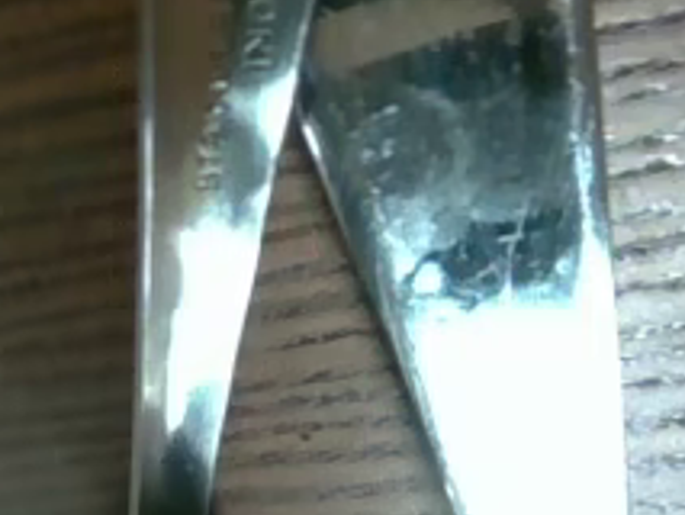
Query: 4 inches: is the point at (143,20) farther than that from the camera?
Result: no
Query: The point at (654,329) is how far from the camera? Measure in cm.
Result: 8.7 centimetres
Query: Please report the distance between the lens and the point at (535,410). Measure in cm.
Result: 8.7 centimetres
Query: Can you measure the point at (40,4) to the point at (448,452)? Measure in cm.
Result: 4.8 centimetres
